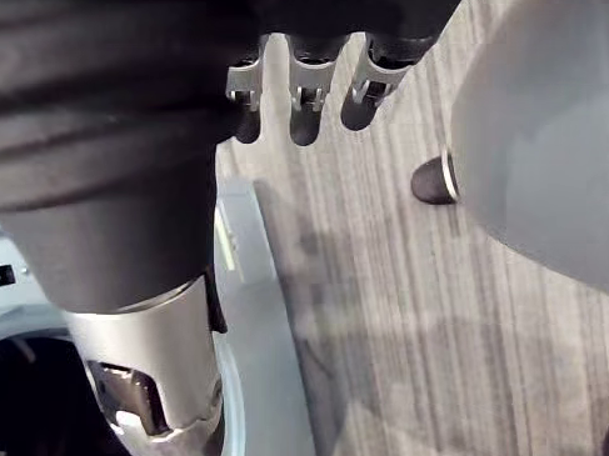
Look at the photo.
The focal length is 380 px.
Input: farther from camera: the spot at pixel [254, 200] than the spot at pixel [208, 354]?
Output: yes
Input: Give me the depth of the spot at pixel [509, 389].
Output: 20.8in
Input: What's the additional depth of the spot at pixel [423, 366] compared with the spot at pixel [568, 53]?
Output: 16.3in
Input: In this picture, how far from the camera is the spot at pixel [568, 181]?
Output: 6.4in
